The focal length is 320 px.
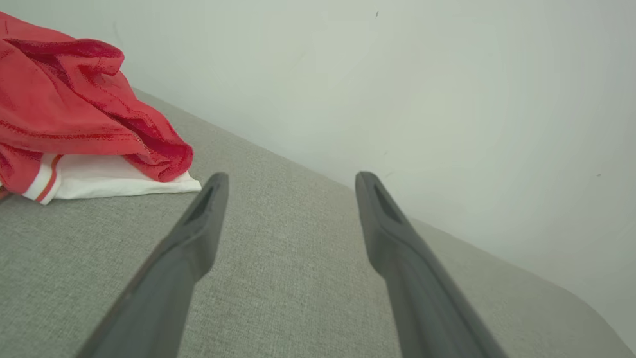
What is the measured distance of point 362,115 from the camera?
607 mm

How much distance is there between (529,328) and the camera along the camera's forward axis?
15.71 inches

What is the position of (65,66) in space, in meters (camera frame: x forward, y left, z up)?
(0.233, 0.211, 0.094)

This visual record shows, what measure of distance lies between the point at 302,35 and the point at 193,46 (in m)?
0.201

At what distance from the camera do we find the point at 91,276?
187mm

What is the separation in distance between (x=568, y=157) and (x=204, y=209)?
788 millimetres

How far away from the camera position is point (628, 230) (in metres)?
0.740

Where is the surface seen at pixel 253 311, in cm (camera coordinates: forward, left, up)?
(22.7, 4.8, -9.9)

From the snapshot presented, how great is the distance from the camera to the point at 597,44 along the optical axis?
1.855 ft

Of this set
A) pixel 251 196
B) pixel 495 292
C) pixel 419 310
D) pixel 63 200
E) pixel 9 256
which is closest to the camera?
pixel 419 310

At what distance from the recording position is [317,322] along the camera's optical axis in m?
0.246

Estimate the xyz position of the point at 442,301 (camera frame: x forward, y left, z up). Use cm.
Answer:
(6.8, -2.6, -2.6)

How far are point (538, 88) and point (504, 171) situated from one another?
171mm

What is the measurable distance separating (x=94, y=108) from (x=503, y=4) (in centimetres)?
62.8

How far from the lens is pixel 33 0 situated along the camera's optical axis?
489 mm

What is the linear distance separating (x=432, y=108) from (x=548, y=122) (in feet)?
0.759

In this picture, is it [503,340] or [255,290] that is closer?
[255,290]

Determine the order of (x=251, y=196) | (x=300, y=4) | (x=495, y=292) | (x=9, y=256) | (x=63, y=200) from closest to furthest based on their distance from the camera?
(x=9, y=256)
(x=63, y=200)
(x=251, y=196)
(x=495, y=292)
(x=300, y=4)

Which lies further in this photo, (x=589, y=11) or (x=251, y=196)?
(x=589, y=11)

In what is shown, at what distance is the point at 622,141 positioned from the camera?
2.123ft

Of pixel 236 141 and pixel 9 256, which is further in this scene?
pixel 236 141

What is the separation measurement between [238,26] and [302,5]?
11.9cm

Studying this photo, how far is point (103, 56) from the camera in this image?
10.11 inches
